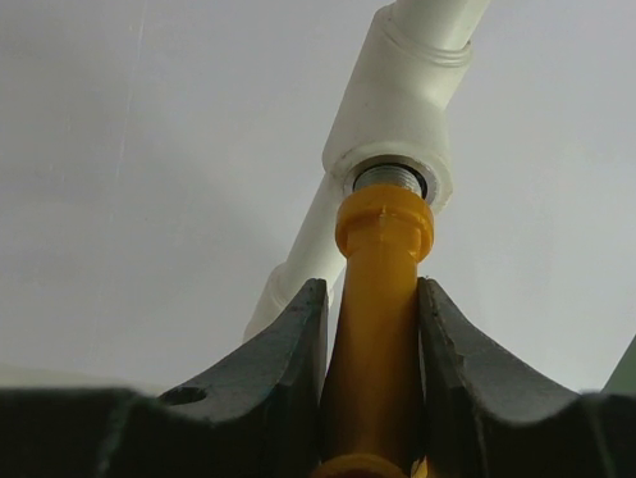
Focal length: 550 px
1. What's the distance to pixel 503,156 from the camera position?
About 23.7 in from the camera.
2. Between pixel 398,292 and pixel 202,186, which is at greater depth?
Pixel 202,186 sits farther back.
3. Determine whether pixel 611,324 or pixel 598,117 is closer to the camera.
Pixel 598,117, I think.
